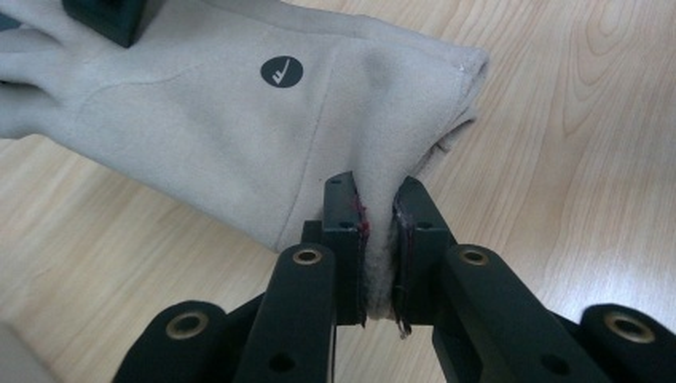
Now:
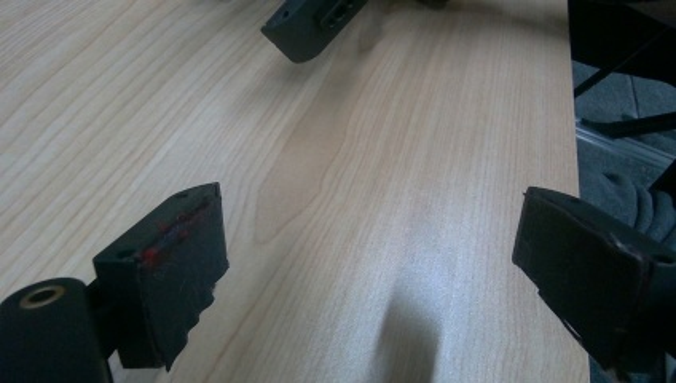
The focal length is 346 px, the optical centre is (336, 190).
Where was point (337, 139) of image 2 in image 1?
[553, 229]
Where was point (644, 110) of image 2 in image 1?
out of view
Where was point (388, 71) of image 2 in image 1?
[597, 150]
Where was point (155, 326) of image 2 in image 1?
on the gripper
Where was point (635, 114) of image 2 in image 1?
out of view
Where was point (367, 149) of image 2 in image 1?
[583, 238]
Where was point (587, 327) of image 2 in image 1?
on the gripper
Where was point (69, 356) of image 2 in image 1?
on the gripper
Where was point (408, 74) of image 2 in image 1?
[621, 151]
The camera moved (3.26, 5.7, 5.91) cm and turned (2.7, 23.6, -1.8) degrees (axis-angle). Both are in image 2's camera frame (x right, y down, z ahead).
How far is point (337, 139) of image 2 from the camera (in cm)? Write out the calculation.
In image 1: (553, 229)
Lens distortion: small
Corrected for the turn = (553, 229) rotated by (-2.7, -23.6, 1.8) degrees = (387, 243)
Disparity in y = 243 − 139 = 104 px
Pixels from centre = 243 − 190 = 53 px
Depth = (focal length × move down − pixels from centre × move ahead) ÷ disparity = (346 × 5.7 − 53 × 5.91) ÷ 104 = (1972.2 − 313.23) ÷ 104 = 1658.97 ÷ 104 = 16.0 cm
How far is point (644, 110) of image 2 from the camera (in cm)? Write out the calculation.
In image 1: out of view, so can't triangulate
Depth by eye ≈ 111.0 cm
